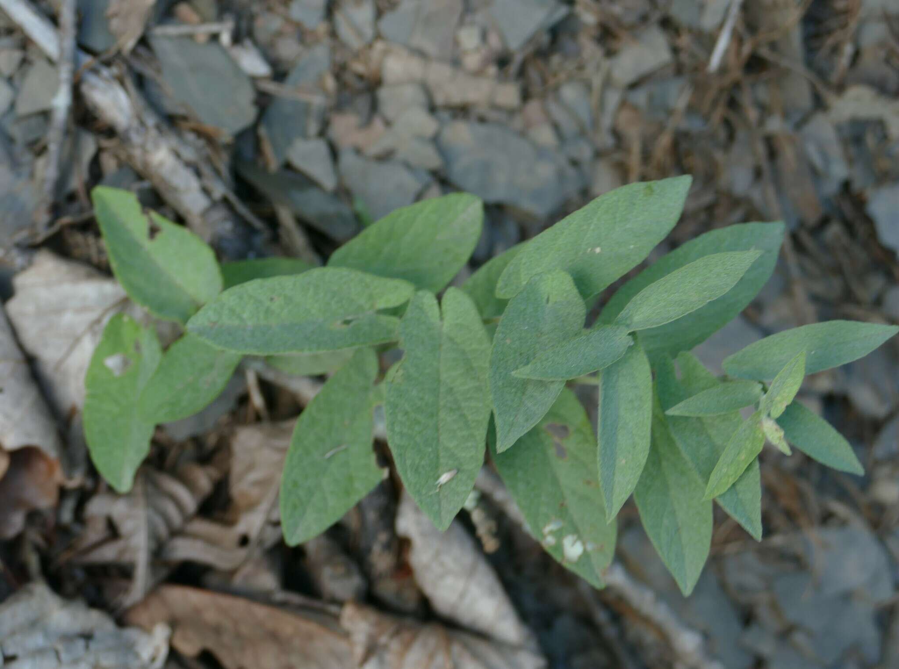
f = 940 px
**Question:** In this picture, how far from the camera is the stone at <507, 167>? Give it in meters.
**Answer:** Approx. 0.312 m

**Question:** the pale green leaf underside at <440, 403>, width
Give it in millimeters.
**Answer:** Approx. 21 mm

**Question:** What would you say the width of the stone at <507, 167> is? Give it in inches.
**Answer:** Approx. 0.9 in

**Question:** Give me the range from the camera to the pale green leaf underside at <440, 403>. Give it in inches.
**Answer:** Approx. 7.7 in

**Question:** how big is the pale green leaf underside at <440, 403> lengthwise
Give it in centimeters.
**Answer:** Approx. 4.9 cm

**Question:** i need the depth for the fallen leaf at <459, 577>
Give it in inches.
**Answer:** Approx. 10.6 in

